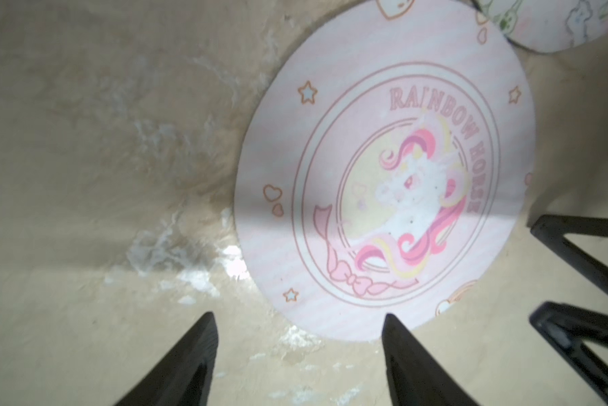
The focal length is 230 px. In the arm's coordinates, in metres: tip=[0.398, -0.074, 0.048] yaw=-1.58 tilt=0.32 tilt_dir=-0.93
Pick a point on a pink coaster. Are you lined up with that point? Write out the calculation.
Pink coaster: at (386, 161)
Where the gripper would land: (296, 283)
Gap right in the picture: about 0.046 m
Gap up in the picture: about 0.059 m
Picture right, in the arm's axes = (cos(yaw), sin(yaw)) = (cos(-1.58), sin(-1.58)) = (-0.009, -1.000)
Picture up, in the arm's axes = (-sin(yaw), cos(yaw)) = (1.000, -0.009)
Move = gap right * picture right + gap up * picture up = 0.046 * (-0.009, -1.000) + 0.059 * (1.000, -0.009) = (0.059, -0.047) m
Goal = tip + move = (0.398, -0.074) + (0.059, -0.047) = (0.457, -0.121) m
Length of the move = sqrt(0.059^2 + (-0.047)^2) = 0.075 m
Lined up (within 0.02 m)? 0.075 >= 0.02, so no
